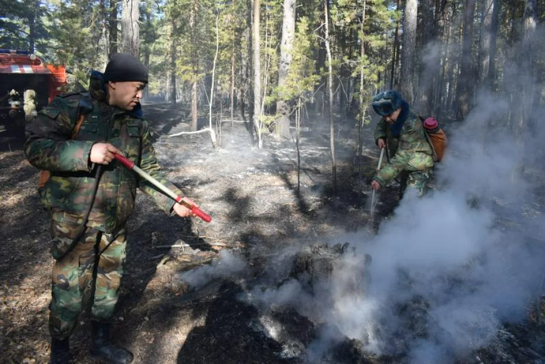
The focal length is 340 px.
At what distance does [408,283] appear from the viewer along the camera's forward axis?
4266 mm

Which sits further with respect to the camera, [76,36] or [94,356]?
[76,36]

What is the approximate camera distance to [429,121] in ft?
15.3

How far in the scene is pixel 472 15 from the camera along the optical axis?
18.7 meters

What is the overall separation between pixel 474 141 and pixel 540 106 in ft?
78.0

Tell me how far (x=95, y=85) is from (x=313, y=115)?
86.9 ft

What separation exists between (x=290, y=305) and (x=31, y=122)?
117 inches

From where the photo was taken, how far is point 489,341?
11.1 ft

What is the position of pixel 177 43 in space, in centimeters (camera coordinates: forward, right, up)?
(2327, -657, 961)

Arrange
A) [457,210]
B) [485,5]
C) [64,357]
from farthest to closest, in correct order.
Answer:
1. [485,5]
2. [457,210]
3. [64,357]

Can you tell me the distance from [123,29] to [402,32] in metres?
9.00

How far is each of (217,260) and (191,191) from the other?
3673 mm

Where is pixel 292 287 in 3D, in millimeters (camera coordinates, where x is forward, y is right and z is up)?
(4004, 236, -1264)

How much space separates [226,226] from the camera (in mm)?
6484

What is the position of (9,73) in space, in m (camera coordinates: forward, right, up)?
(10.33, -8.11, 3.34)

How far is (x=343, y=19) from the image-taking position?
9.22 meters

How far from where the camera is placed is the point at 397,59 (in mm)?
12602

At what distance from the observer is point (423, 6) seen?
45.6 ft

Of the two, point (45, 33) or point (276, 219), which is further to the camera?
point (45, 33)

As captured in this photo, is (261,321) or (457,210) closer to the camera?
(261,321)

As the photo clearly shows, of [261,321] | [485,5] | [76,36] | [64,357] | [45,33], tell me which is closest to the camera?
[64,357]

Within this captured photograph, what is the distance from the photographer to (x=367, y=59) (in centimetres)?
891

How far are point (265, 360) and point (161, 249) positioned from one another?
2.83 meters
